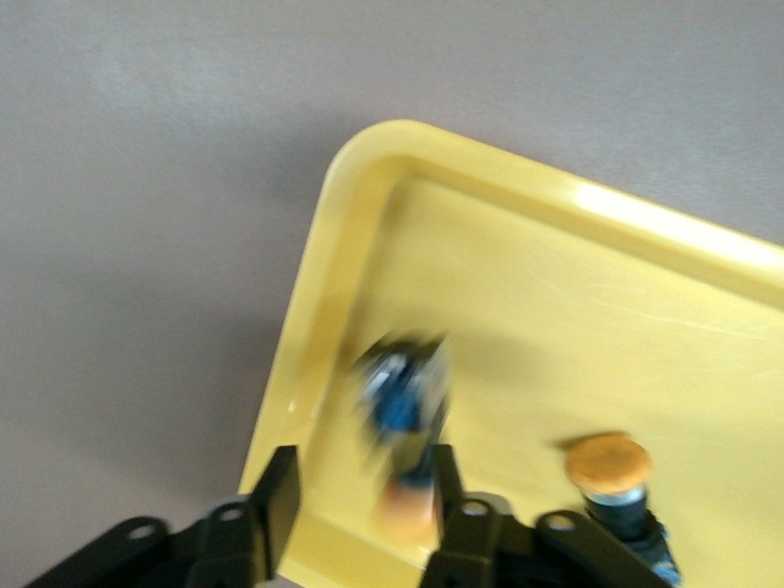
the yellow tray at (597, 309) L/R of the fingertips:
Right
the yellow tray approach depth from the jaw tips:
0.065 meters
